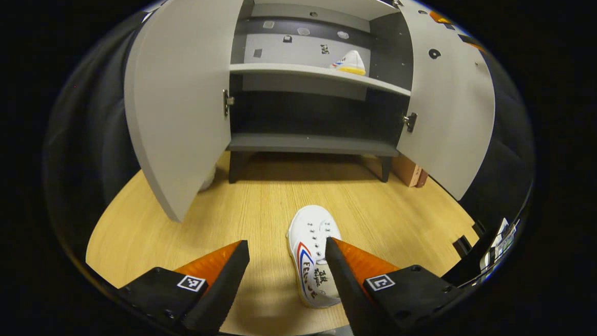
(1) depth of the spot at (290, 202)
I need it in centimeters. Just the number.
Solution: 37.3
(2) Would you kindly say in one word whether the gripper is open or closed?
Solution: Open
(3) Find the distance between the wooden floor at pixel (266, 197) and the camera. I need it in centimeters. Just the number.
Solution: 37.9
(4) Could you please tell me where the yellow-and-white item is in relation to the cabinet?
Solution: On a shelf inside the cabinet
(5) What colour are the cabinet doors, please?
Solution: The cabinet doors are white.
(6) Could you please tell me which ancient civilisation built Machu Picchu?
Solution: The Inca
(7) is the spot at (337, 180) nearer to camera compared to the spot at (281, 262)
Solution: nope
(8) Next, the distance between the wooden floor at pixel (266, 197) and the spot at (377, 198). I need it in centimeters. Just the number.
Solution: 29.4
